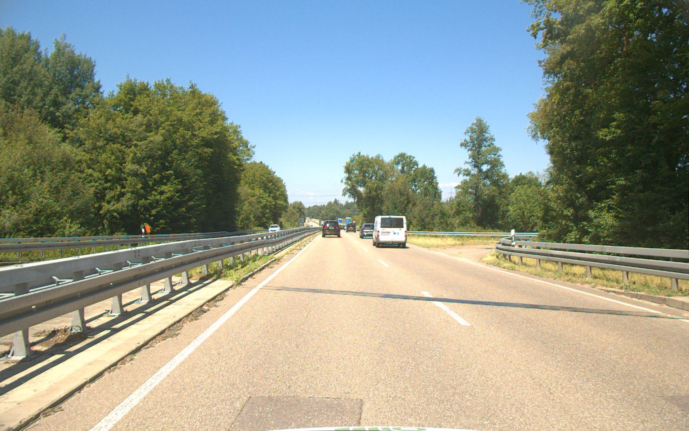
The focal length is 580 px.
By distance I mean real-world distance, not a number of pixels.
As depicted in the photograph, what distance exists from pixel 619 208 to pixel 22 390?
58.5 ft

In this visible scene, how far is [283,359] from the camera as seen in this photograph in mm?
6400

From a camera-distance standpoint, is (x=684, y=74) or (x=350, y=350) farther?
(x=684, y=74)

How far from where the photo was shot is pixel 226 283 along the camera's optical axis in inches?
526

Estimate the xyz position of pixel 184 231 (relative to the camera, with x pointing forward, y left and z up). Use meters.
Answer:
(62.70, 17.93, -2.02)

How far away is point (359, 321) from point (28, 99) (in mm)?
56767

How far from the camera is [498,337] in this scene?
7650 millimetres

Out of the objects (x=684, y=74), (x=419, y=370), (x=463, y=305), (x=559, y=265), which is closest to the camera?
(x=419, y=370)

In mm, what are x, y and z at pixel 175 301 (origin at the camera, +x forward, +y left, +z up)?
(10284, 3102, -1512)

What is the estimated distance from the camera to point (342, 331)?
26.3ft

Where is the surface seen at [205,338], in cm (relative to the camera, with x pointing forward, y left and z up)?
(748, 187, -156)

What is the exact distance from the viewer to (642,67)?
56.3 ft

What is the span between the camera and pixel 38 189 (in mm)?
31573

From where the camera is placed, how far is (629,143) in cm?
1825

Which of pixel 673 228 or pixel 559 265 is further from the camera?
pixel 559 265

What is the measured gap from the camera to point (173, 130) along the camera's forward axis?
59.8 metres

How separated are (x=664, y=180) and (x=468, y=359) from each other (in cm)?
1396

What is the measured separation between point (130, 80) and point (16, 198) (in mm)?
32753

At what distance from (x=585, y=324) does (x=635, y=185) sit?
35.1 ft

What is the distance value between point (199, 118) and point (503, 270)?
4838cm

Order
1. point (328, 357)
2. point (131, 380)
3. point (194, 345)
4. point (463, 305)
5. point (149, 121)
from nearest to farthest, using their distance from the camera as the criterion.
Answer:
point (131, 380), point (328, 357), point (194, 345), point (463, 305), point (149, 121)

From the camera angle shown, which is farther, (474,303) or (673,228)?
(673,228)

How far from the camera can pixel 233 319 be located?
8991 millimetres
